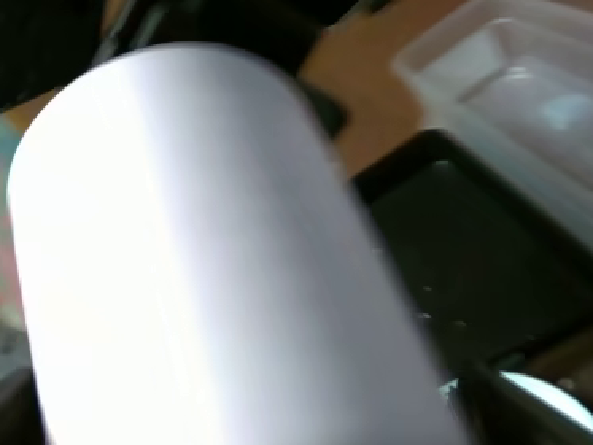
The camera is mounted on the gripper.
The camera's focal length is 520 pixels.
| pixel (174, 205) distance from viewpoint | 71mm. |
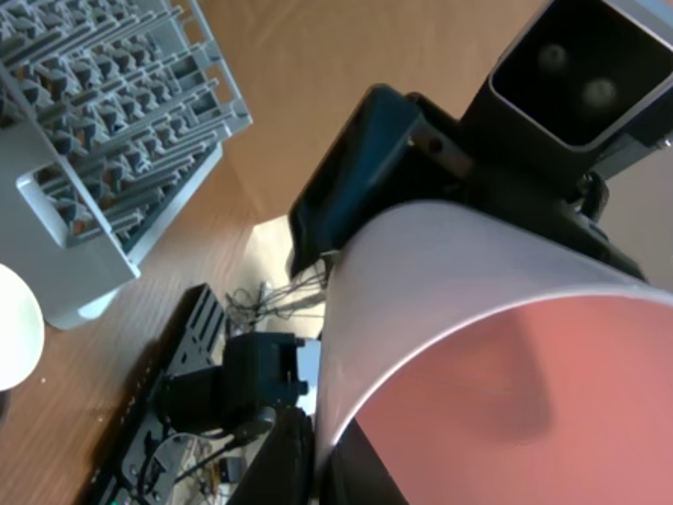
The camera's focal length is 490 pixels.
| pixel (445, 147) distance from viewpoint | 187mm. |
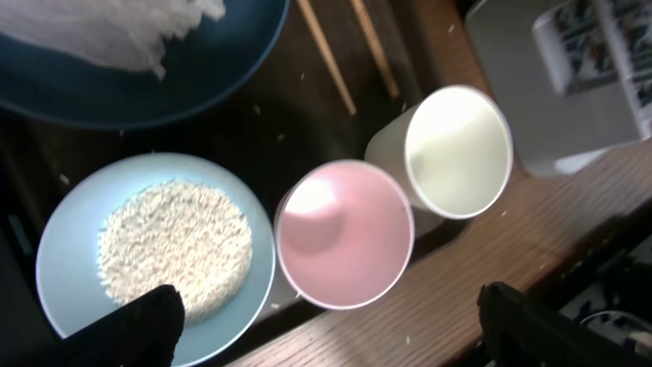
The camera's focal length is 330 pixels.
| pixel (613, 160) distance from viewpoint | 353mm. |
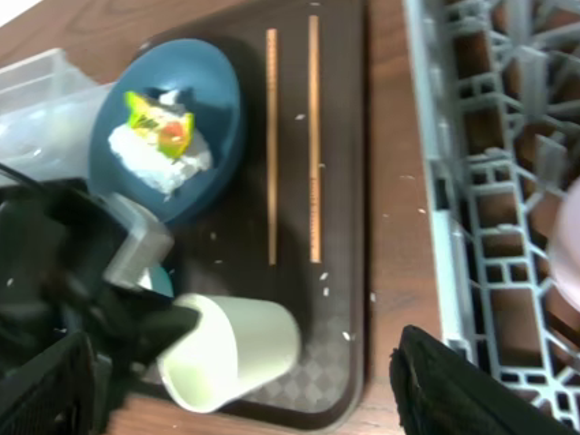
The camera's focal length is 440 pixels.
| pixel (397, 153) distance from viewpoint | 365mm. |
